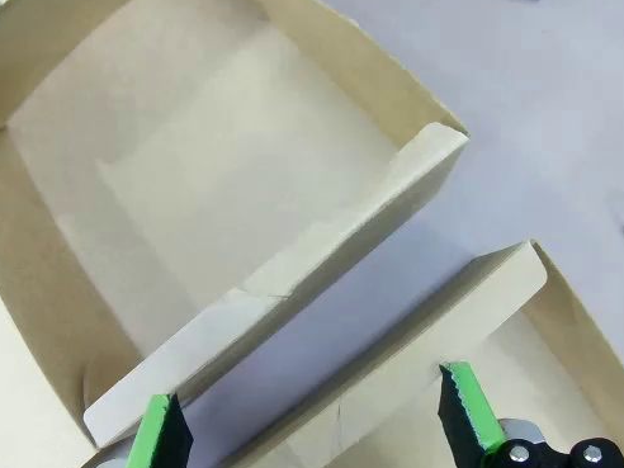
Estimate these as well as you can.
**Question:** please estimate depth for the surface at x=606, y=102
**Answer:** The range from the camera to the surface at x=606, y=102 is 9.4 in.

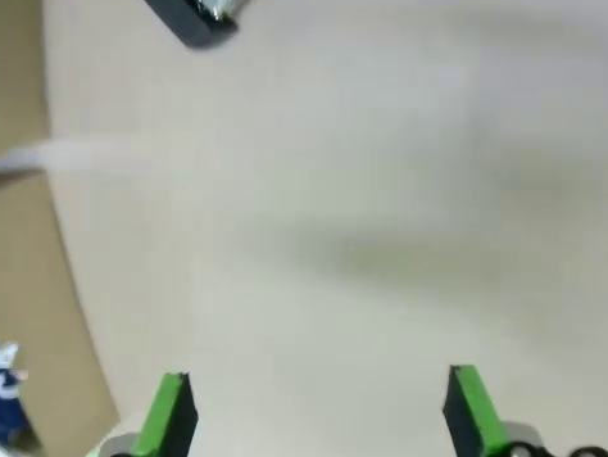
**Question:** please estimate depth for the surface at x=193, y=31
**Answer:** The range from the camera to the surface at x=193, y=31 is 8.0 in.

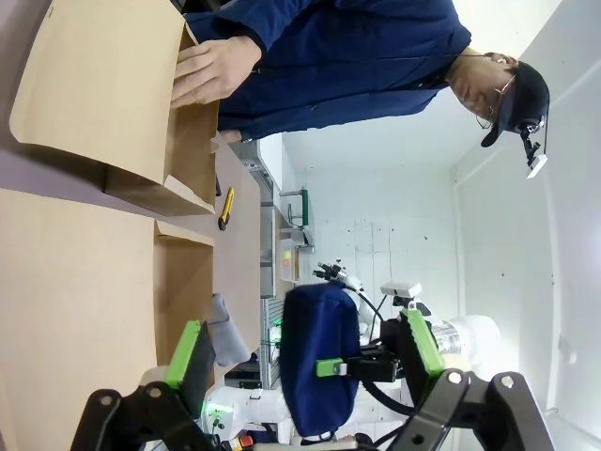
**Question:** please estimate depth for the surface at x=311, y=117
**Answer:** The range from the camera to the surface at x=311, y=117 is 29.3 in.

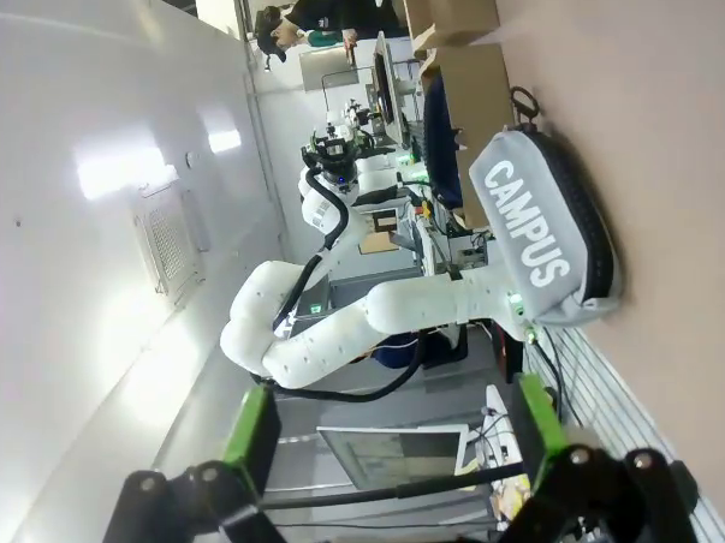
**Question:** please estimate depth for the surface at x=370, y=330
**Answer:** The range from the camera to the surface at x=370, y=330 is 35.4 in.

